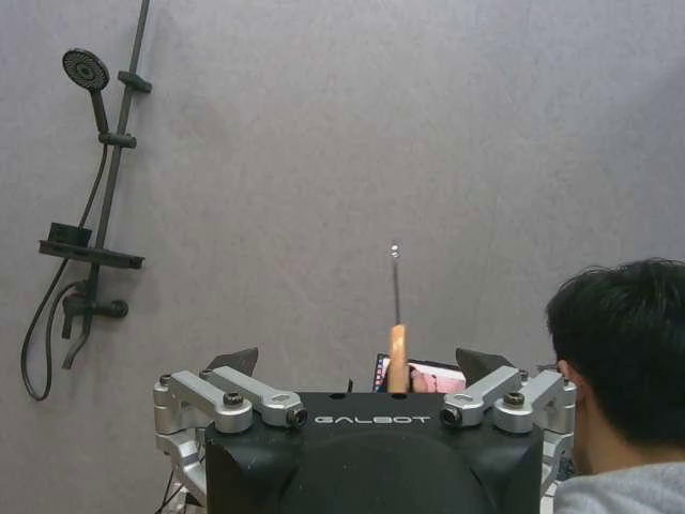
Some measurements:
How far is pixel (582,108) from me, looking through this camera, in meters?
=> Approx. 1.286 m.
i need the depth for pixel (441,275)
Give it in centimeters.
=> Approx. 130.4 cm.
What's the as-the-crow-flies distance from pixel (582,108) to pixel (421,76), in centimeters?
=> Approx. 50.8 cm.
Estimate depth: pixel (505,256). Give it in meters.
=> Approx. 1.293 m.
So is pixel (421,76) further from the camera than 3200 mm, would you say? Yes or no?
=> No.
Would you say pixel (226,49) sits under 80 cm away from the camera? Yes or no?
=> No.
